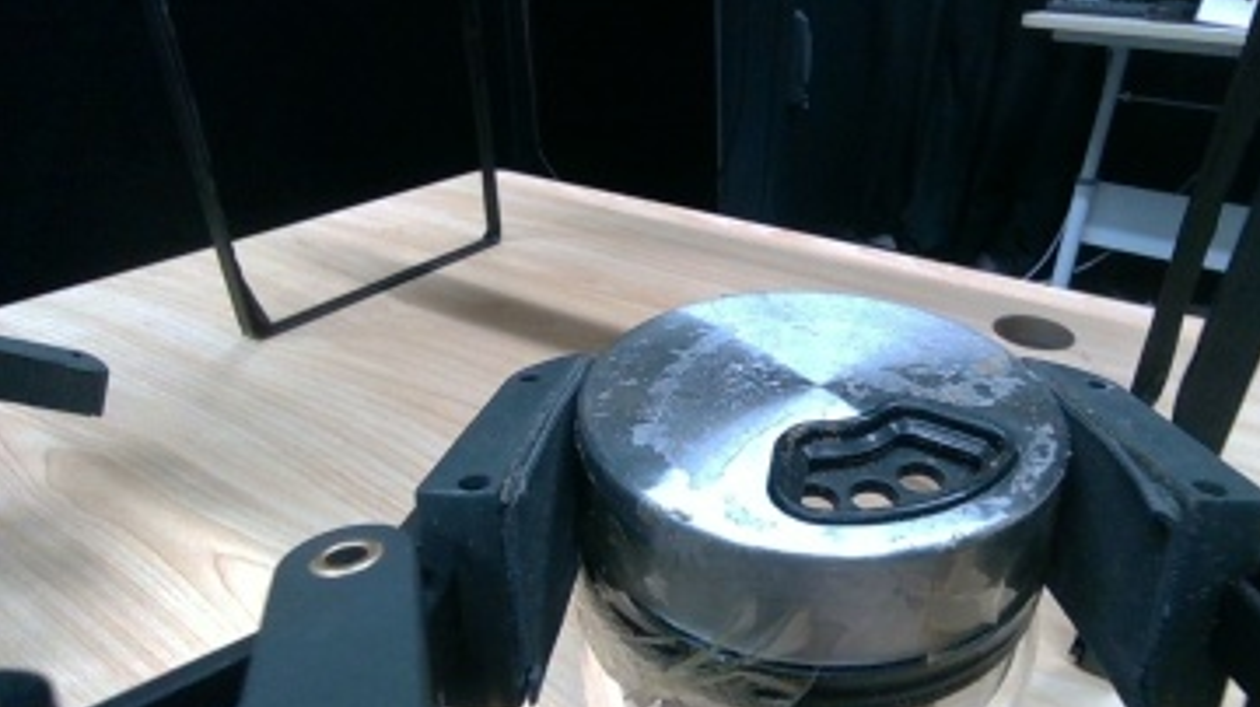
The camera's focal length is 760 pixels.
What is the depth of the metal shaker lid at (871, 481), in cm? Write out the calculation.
Physical span ≈ 4.6 cm
Edge pixels: (593, 481), (1058, 481)
Span in the image = 1058 - 593 = 465 px
Distance from the camera = focal length * physical span / span in the image = 760 * 4.6 / 465 = 7.5 cm
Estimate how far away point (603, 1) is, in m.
1.474
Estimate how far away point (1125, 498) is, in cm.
7.4
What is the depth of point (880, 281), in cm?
53.9
